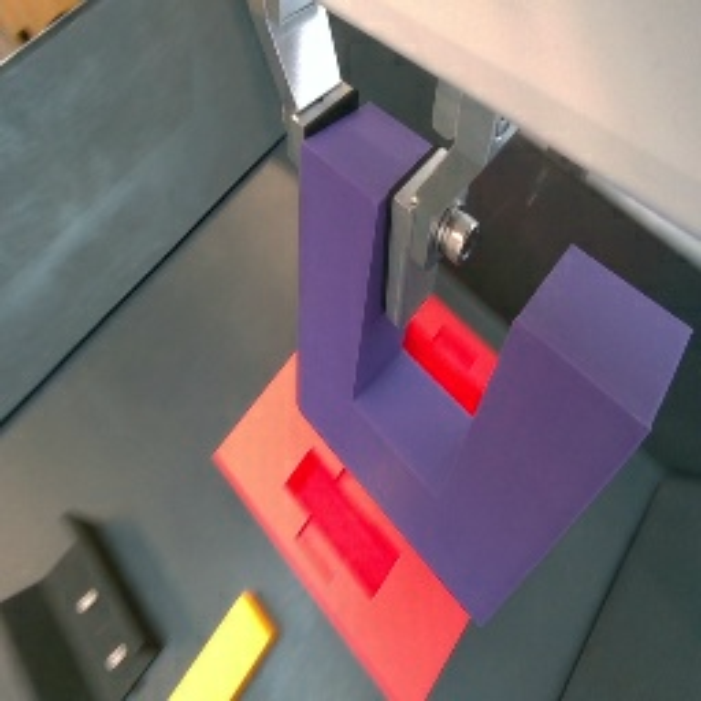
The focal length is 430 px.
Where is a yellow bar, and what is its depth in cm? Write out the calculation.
Pixel: (236, 647)
Endpoints: (208, 644), (251, 674)
Span in pixels = √((251 - 208)² + (674 - 644)²) = 52 px
Physical span ≈ 4.0 cm
Distance from the camera = focal length × physical span / span in pixels = 430 × 4.0 / 52 = 33.1 cm
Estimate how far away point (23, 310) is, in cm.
46.4
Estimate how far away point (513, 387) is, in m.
0.105
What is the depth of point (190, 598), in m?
0.399
